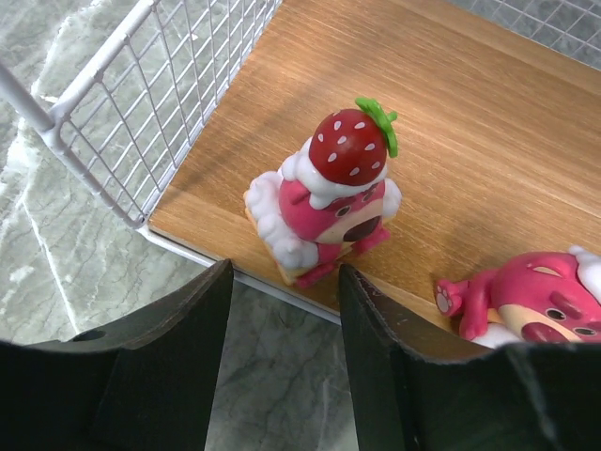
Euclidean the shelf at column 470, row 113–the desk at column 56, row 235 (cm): 21
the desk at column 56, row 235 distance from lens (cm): 16
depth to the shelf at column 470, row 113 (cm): 19
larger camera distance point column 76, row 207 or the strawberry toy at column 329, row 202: point column 76, row 207
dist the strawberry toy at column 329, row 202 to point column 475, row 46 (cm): 16
